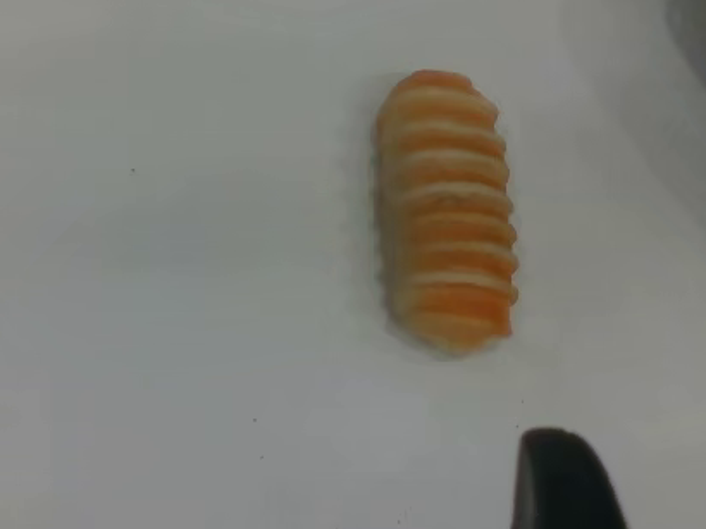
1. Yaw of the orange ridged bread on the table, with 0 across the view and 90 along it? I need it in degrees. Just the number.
87
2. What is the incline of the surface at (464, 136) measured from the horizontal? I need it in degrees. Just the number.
13
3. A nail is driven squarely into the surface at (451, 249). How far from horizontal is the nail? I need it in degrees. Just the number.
80
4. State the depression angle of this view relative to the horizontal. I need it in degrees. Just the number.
64
